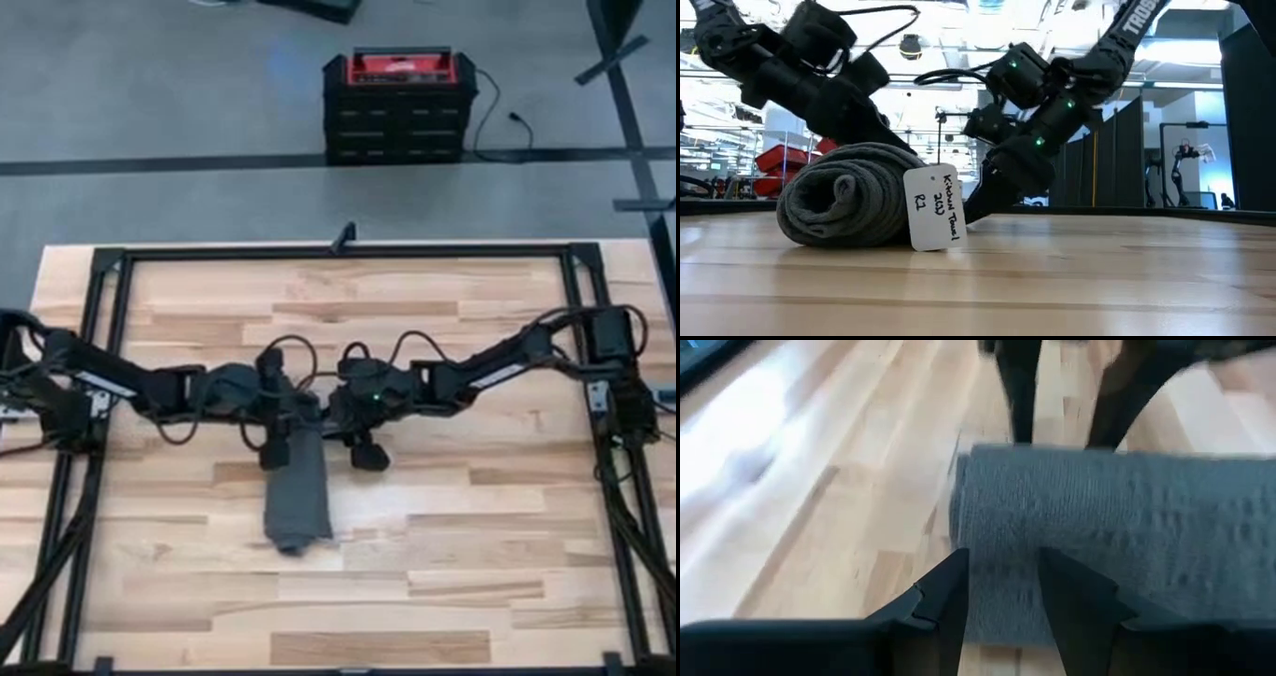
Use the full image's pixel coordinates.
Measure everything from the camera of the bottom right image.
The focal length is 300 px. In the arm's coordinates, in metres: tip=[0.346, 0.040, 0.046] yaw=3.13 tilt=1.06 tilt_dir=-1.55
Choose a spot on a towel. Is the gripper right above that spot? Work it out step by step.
Towel: pixel (1118, 517)
Where the gripper would land: (1008, 563)
Gap right in the picture ≈ 0.035 m
Gap up in the picture ≈ 0.004 m
Picture right, in the arm's axes = (cos(yaw), sin(yaw)) = (cos(3.13), sin(3.13)) = (-1.000, 0.012)
Picture up, in the arm's axes = (-sin(yaw), cos(yaw)) = (-0.012, -1.000)
Move = gap right · picture right + gap up · picture up = 0.035 · (-1.000, 0.012) + 0.004 · (-0.012, -1.000) = (-0.035, -0.004) m
Goal = tip + move = (0.346, 0.040) + (-0.035, -0.004) = (0.311, 0.036) m
Length of the move = √((-0.035)² + (-0.004)²) = 0.035 m
Lined up (within 0.02 m)? 0.035 ≥ 0.02, so no
